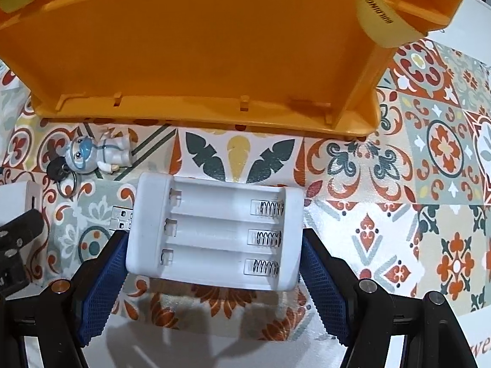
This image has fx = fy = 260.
Query: Could you tell me the width of the white USB battery charger at pixel <205, 232>?
Result: 1.8in
Query: What is the depth value of the white USB battery charger at pixel <205, 232>?
Result: 4.4in
